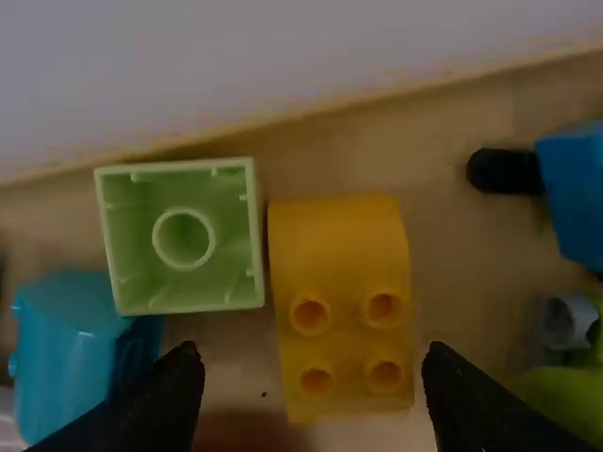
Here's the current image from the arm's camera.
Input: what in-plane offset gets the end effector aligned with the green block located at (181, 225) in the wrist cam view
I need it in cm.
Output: Correction is 3.0 cm left and 3.6 cm up.
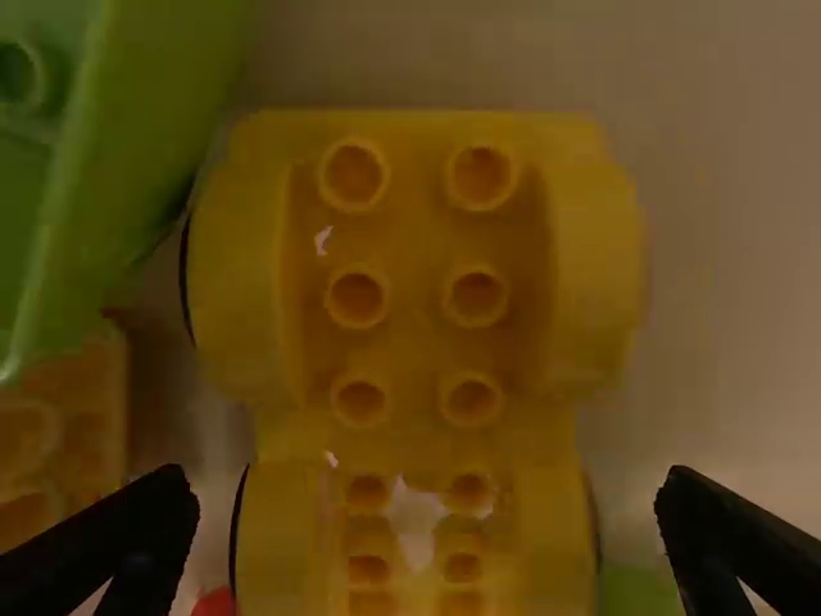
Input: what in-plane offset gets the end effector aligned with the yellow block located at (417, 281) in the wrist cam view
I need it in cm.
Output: Correction is 0.1 cm left and 4.4 cm up.
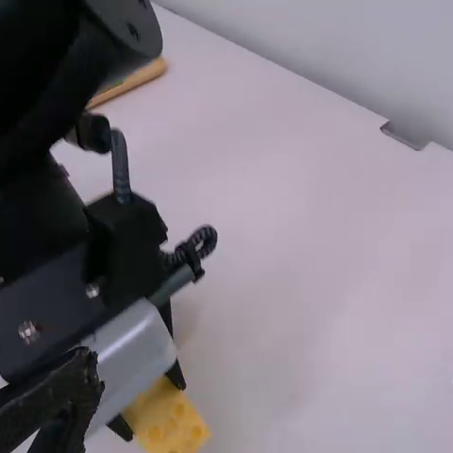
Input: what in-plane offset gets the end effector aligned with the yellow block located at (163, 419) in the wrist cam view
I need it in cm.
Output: Correction is 6.3 cm left and 11.1 cm down.
